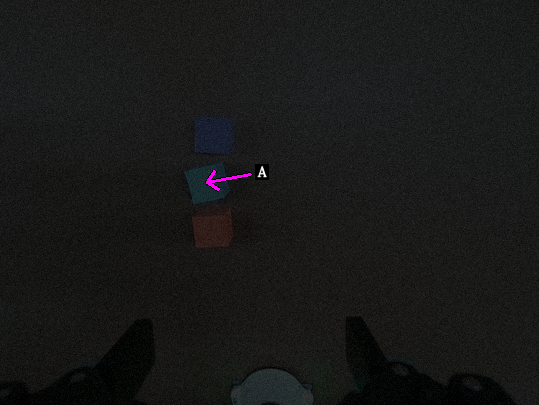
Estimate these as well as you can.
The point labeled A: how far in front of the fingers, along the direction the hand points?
About 41.9 centimeters.
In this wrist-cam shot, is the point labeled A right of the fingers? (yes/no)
No.
